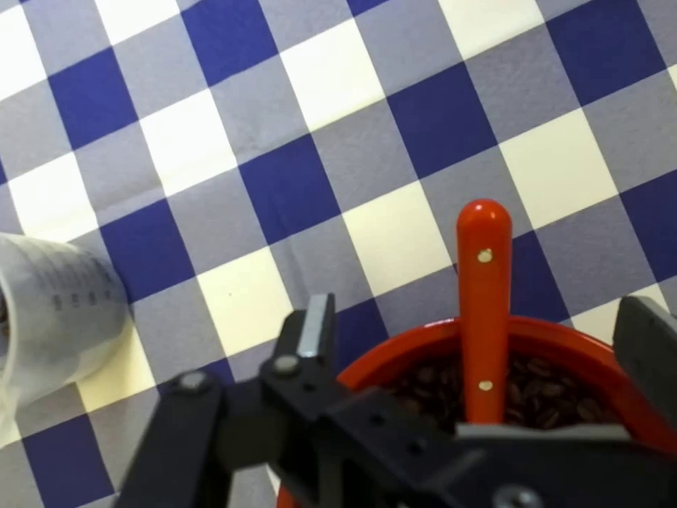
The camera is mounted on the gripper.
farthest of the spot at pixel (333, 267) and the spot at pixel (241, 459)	The spot at pixel (333, 267).
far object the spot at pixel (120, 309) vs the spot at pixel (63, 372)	The spot at pixel (120, 309).
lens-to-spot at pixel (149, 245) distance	27.8 centimeters.
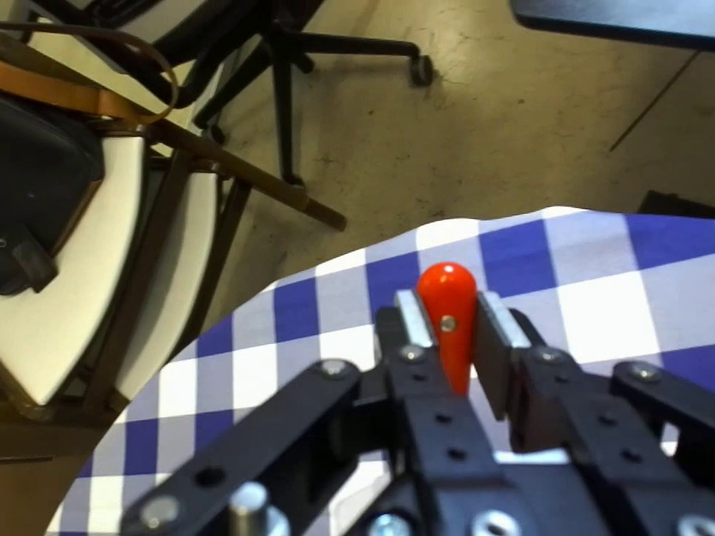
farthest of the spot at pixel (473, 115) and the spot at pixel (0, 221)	The spot at pixel (473, 115).
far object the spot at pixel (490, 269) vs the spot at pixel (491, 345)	The spot at pixel (490, 269).
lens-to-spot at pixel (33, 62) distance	83.7 centimeters.
